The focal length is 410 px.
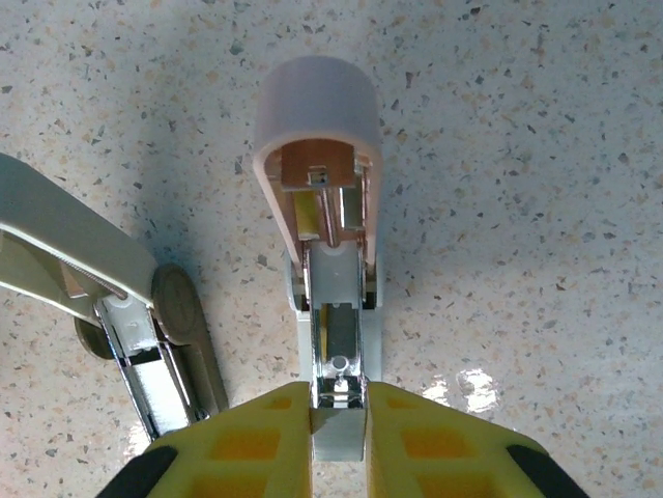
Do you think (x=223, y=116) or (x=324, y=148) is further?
(x=223, y=116)

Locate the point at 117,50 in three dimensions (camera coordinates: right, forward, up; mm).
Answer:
(-69, 129, 65)

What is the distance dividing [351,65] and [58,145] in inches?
4.64

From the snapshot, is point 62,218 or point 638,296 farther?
point 638,296

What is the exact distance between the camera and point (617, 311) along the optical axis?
0.134m

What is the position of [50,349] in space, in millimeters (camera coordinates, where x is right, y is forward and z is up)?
(-102, 145, -35)

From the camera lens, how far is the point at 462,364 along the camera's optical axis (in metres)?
0.139

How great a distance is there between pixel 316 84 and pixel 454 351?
4.19 inches

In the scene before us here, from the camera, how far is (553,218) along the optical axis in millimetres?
130

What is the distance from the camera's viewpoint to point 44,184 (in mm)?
83

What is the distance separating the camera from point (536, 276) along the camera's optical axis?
13.3 cm

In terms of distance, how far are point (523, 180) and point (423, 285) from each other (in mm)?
47

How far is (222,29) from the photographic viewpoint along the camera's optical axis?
0.416ft

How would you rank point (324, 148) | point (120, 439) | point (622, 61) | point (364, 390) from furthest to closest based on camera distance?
point (120, 439) → point (622, 61) → point (364, 390) → point (324, 148)

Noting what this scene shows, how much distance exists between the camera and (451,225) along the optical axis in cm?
13.2

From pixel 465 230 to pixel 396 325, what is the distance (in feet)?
0.128

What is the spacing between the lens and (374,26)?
125 mm
